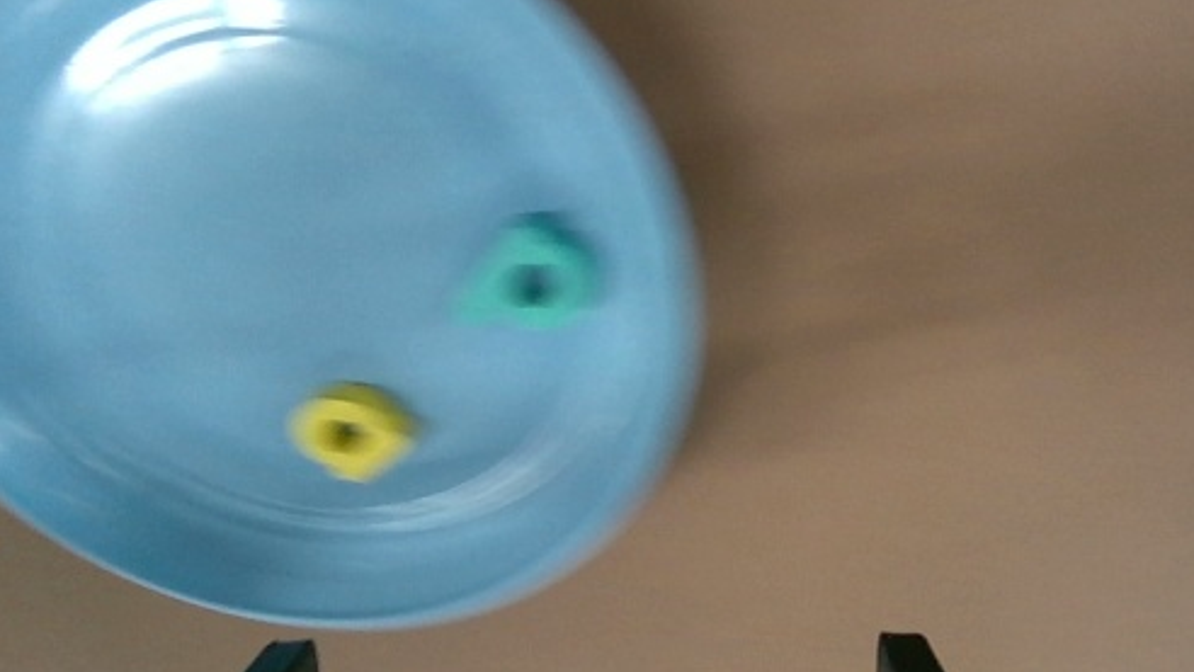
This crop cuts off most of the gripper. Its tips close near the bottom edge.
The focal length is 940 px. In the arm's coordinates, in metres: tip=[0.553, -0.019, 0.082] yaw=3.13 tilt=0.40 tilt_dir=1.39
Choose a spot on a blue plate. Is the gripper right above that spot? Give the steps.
Blue plate: pixel (173, 144)
Spot straight below the gripper: (638, 420)
Error right in the image ≈ -0.110 m
Error up in the image ≈ 0.064 m
Image right, in the arm's axes = (cos(yaw), sin(yaw)) = (cos(3.13), sin(3.13)) = (-1.000, 0.012)
Image up, in the arm's axes = (-sin(yaw), cos(yaw)) = (-0.012, -1.000)
Move = error right × image right + error up × image up = -0.110 × (-1.000, 0.012) + 0.064 × (-0.012, -1.000) = (0.109, -0.065) m
Target = tip + move = (0.553, -0.019) + (0.109, -0.065) = (0.662, -0.084) m
Distance to move = √(0.109² + (-0.065)²) = 0.127 m
Lined up (within 0.02 m)? 0.127 ≥ 0.02, so no
